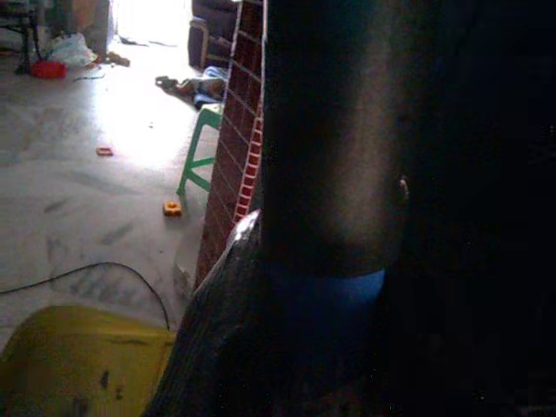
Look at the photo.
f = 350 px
Operator: I want to know how far the surface at (x=291, y=292) is from the upright blue-and-black broom handle seen at (x=326, y=217). Measure in millimeters. Number only.
Robot: 14
Operator: I wonder if the surface at (x=410, y=309) is further away from the camera than the surface at (x=224, y=125). Return a boolean.
Robot: false
Operator: Estimate the distance between the camera and the surface at (x=394, y=321). Measure in millimeters. Number only.
Robot: 64
Operator: how far away is the surface at (x=247, y=155) from the camera in this shot
Measure in millimeters. Number only.
Robot: 614
Operator: In this picture, how far from the camera is the upright blue-and-black broom handle seen at (x=326, y=217), in millimeters? Number only.
Robot: 60
Operator: For this image, determine the depth of the surface at (x=333, y=405). Measure in millimeters. Number only.
Robot: 63
